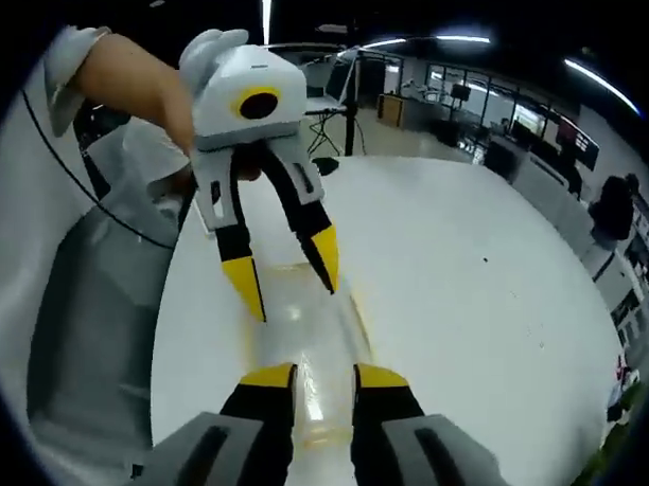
Prompt: The spot at column 192, row 143 vs the spot at column 390, row 160: is the first one nearer the camera?
A) No
B) Yes
Response: B

Prompt: As seen in the photo, which lies farther from the camera: the spot at column 229, row 292 or the spot at column 269, row 132?
A) the spot at column 229, row 292
B) the spot at column 269, row 132
Response: A

Prompt: Can you measure the spot at column 390, row 160 to the spot at column 229, row 292?
A) 46.1 cm
B) 64.8 cm
Response: B

Prompt: Estimate the distance between the camera and the spot at column 392, row 415.
A) 6.1 cm
B) 12.4 cm
C) 52.6 cm
D) 25.6 cm
Response: A

Prompt: Estimate the distance between the camera and the spot at column 338, row 304.
A) 43.5 cm
B) 29.4 cm
Response: B

Prompt: What's the distance from my viewpoint to the spot at column 189, row 284?
A) 30.5 cm
B) 7.0 cm
C) 18.7 cm
D) 11.4 cm
Response: A

